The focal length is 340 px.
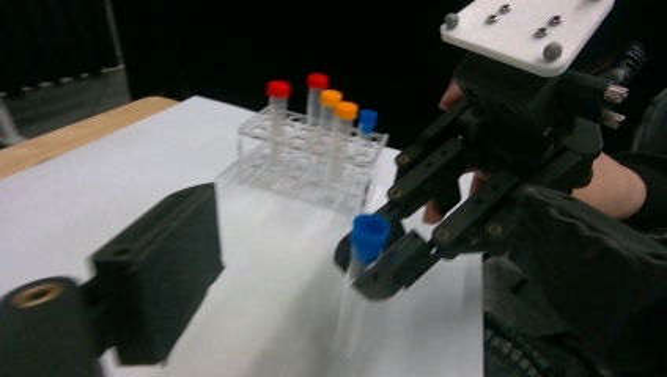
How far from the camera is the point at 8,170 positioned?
405mm

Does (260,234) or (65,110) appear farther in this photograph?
(65,110)

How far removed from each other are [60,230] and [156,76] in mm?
1258

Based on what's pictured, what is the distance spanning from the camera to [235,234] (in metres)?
0.340

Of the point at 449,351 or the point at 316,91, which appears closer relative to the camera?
the point at 449,351

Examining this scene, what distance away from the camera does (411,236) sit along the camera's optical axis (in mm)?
160

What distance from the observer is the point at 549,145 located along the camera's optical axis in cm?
15.6

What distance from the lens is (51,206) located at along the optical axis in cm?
33.9

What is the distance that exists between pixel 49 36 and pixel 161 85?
3.509 feet

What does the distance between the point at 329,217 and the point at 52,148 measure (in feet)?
1.276

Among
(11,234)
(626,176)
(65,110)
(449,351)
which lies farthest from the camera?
(65,110)

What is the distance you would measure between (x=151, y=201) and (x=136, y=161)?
0.091 metres

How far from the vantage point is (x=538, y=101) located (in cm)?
13.8

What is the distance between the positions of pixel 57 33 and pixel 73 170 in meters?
2.141

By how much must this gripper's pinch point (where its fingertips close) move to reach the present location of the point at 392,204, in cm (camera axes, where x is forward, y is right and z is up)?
(7.2, 2.2, -0.1)

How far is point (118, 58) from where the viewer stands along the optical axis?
7.635 feet

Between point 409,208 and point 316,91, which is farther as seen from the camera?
point 316,91

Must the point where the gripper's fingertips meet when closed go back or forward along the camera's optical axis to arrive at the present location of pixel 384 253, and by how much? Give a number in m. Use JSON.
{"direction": "forward", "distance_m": 0.050}

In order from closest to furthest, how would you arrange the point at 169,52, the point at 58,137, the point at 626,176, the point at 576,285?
the point at 576,285 < the point at 626,176 < the point at 58,137 < the point at 169,52

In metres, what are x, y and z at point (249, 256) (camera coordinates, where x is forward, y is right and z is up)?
(0.318, -0.078, -0.063)

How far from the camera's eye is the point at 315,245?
13.44 inches

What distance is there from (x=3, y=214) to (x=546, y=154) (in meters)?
0.446

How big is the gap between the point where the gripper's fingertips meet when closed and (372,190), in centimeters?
31.3

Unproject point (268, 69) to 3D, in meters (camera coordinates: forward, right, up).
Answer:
(1.110, -0.212, 0.390)

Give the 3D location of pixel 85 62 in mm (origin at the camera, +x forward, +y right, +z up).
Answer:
(2104, -1539, 793)

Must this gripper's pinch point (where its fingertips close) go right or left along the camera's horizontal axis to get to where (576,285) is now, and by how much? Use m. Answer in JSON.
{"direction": "right", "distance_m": 0.040}

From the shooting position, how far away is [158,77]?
137.7cm
